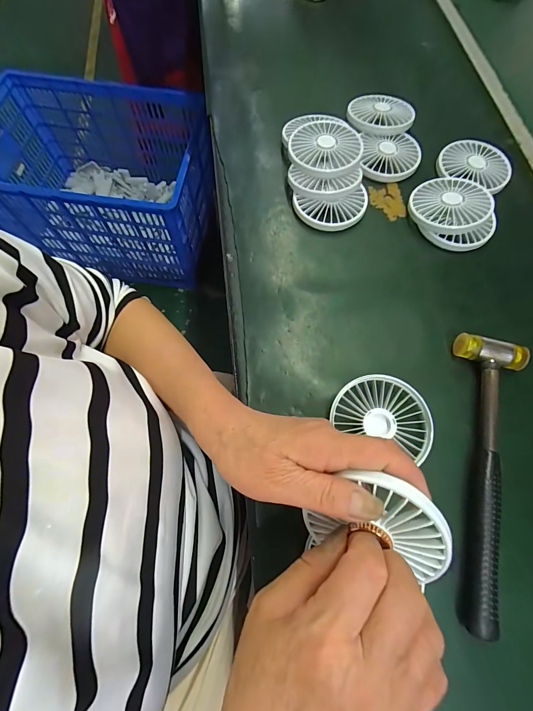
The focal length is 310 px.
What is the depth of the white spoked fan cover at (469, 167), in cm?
40.7
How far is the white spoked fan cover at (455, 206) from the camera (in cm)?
37.2
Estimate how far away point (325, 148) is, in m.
0.379
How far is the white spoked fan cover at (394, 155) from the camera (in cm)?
41.7
